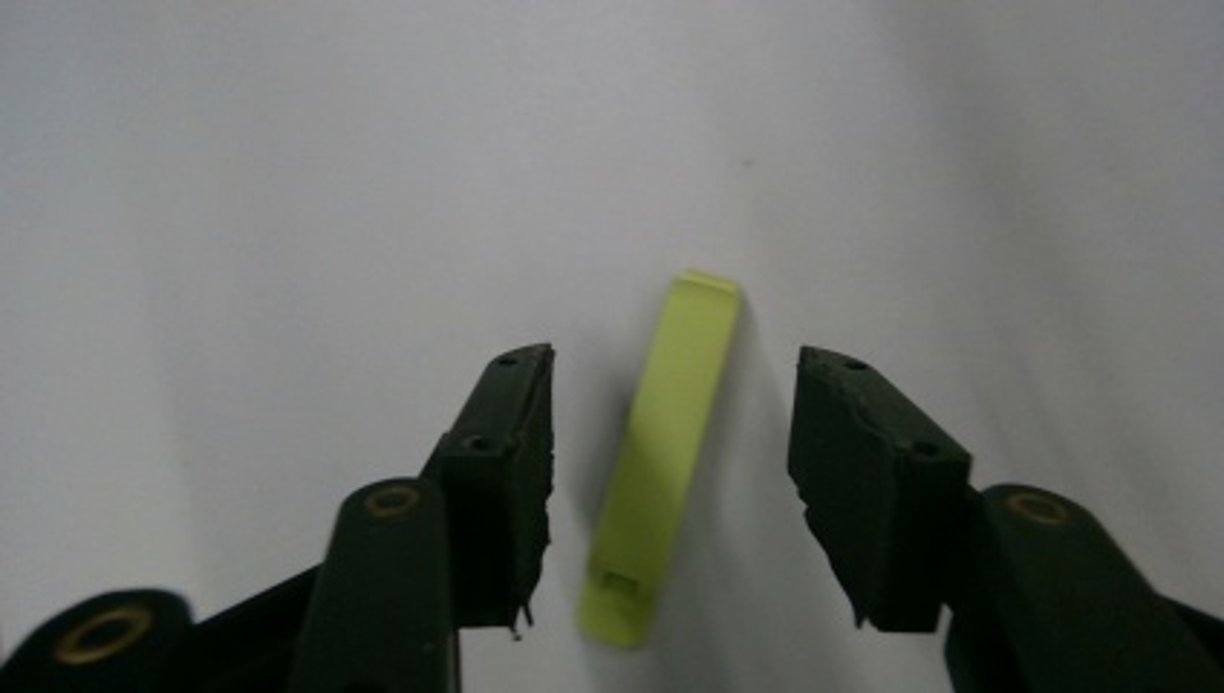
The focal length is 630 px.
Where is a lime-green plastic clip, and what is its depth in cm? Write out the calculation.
Pixel: (676, 388)
Edges: (606, 643), (708, 275)
Span in the image = √((708 − 606)² + (643 − 275)²) = 382 px
Actual span ≈ 7.0 cm
Distance = focal length × actual span ÷ span in the image = 630 × 7.0 ÷ 382 = 11.5 cm
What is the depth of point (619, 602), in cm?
11.2
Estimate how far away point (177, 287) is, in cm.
13.8
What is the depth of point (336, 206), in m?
0.136
